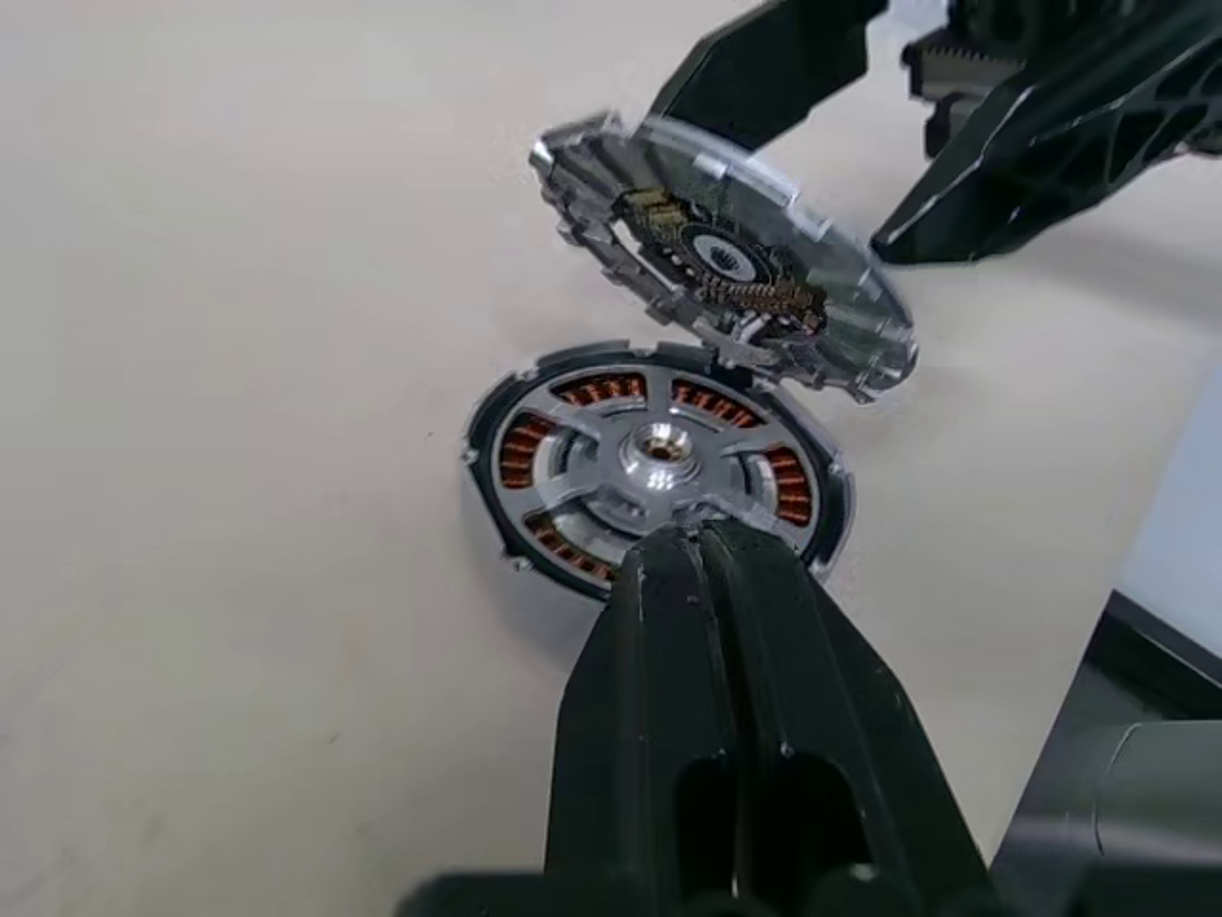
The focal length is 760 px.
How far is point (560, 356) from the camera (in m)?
0.17
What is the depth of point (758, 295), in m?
0.16
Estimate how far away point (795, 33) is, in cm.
17.3
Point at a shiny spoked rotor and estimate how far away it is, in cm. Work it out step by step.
Location: (608, 444)
Endpoints: (477, 483), (826, 444)
Apparent size = sqrt((826 - 477)^2 + (483 - 444)^2) = 351 px
Physical size: about 7.4 cm
Depth = focal length * physical size / apparent size = 760 * 7.4 / 351 = 16.0 cm
